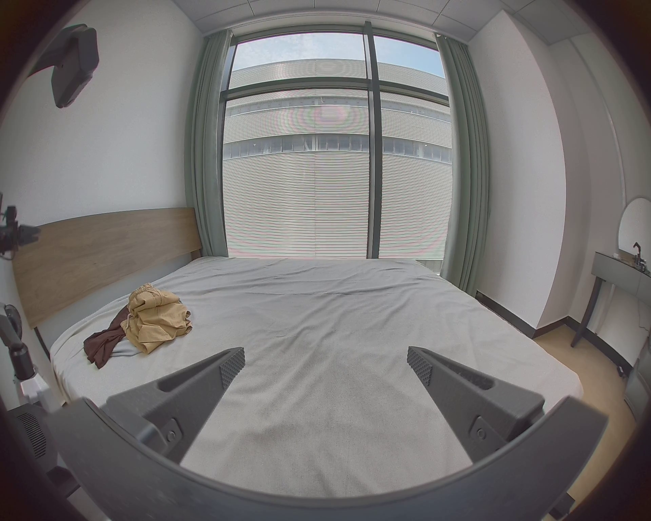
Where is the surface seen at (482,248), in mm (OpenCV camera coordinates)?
(1464, -114, 1294)

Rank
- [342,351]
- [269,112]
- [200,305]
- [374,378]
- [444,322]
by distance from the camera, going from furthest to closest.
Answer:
[269,112]
[200,305]
[444,322]
[342,351]
[374,378]

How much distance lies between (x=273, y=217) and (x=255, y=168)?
1.631 ft

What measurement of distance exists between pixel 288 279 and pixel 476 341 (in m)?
0.94

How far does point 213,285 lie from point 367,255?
4.173 feet

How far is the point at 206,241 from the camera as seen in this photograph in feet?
4.73

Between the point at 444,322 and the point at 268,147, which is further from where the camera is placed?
the point at 268,147

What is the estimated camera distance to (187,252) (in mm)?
1274

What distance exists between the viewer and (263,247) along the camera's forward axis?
5.281 ft

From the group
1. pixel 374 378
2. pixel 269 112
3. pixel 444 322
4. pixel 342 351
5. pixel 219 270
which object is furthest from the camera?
pixel 269 112

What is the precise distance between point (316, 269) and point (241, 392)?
35.99 inches

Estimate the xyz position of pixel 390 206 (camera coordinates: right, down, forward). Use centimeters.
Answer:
(56.4, -46.6, 142.1)

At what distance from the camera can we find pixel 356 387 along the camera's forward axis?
1.150 ft

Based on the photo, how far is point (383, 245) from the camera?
1499 mm

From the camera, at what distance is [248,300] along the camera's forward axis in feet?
2.49

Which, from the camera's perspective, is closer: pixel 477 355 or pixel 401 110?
pixel 477 355

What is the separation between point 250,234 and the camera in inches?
62.19

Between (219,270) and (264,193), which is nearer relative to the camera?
(219,270)

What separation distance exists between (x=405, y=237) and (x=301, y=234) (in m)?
0.94

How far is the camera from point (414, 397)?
300 mm

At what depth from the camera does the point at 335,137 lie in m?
1.37

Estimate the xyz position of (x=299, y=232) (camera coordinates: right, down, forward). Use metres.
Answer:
(-0.229, -0.261, 1.586)

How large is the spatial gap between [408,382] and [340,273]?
0.81 m
